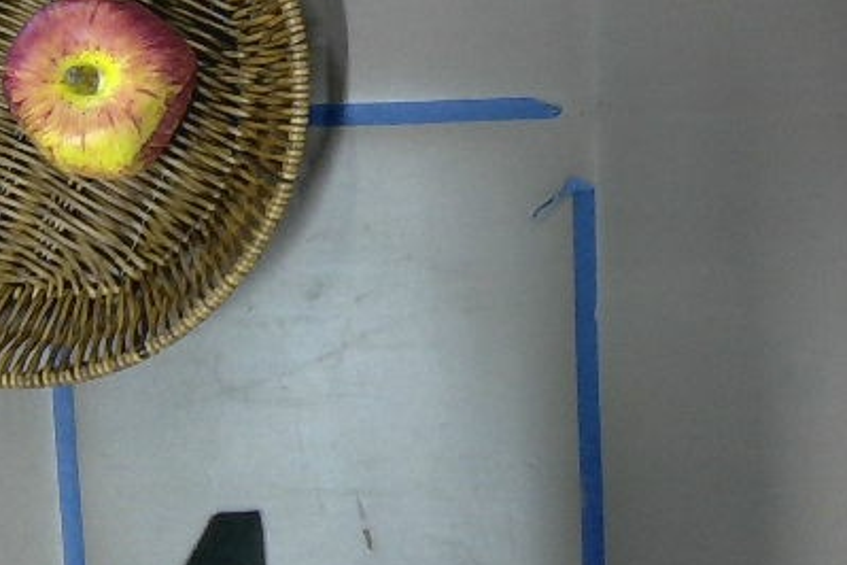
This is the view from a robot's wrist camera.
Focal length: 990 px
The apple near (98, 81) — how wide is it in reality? Something like 67mm.
